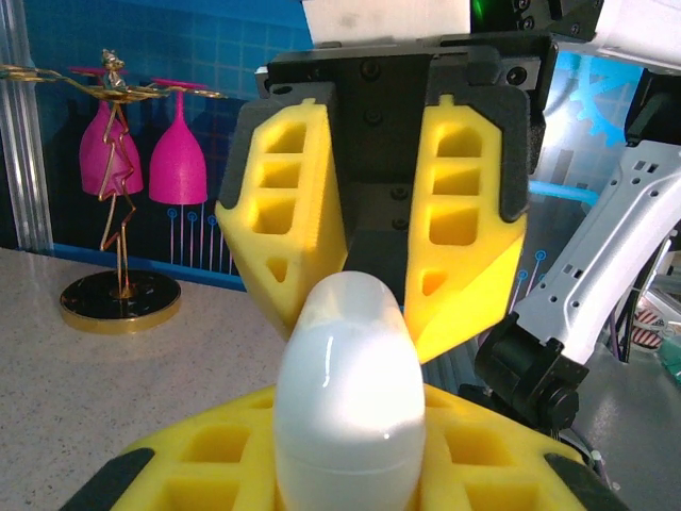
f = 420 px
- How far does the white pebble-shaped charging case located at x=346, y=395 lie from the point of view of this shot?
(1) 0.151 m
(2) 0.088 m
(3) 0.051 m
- (3)
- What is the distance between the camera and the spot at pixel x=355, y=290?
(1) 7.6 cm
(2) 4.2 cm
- (1)
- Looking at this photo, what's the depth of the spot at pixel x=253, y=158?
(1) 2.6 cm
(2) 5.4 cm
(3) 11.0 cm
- (3)
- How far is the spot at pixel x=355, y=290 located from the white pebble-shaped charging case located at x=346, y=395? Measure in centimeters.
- 2.7 cm.
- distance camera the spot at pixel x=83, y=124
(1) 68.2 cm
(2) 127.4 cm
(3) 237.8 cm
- (1)
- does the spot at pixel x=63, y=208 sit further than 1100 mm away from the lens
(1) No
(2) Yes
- (1)
